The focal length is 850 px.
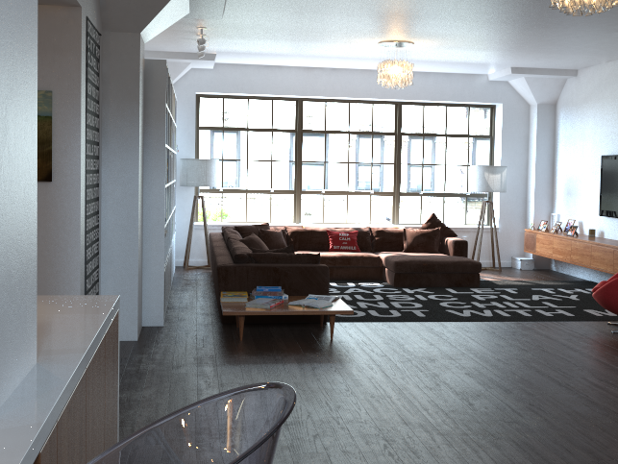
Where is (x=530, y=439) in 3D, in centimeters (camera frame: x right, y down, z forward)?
(121, 114, 466)

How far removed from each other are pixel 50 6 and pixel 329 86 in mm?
7380

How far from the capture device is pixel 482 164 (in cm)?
1350

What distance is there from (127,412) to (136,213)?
2.38 m

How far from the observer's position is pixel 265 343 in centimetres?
715

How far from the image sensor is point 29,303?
2442 millimetres

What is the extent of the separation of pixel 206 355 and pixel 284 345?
2.43 feet

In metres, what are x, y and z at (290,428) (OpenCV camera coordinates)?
(-0.10, 1.10, 4.80)

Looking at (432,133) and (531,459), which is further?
(432,133)

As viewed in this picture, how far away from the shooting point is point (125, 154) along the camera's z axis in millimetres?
7059

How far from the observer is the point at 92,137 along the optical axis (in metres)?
6.35

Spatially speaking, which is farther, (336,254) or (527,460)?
(336,254)

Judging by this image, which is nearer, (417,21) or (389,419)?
(389,419)

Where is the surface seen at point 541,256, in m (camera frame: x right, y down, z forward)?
(3.39, 0.35, 12.30)

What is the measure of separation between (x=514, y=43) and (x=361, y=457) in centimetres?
684

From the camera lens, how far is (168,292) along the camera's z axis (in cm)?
932

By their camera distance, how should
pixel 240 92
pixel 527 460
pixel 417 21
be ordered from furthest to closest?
pixel 240 92 > pixel 417 21 > pixel 527 460

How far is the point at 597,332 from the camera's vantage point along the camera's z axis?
7845 mm

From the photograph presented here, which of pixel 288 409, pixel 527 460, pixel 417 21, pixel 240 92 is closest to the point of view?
pixel 288 409

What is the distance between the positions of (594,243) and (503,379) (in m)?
5.24

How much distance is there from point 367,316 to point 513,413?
3418 millimetres

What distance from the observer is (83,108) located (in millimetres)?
5846

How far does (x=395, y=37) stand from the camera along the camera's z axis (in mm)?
9714
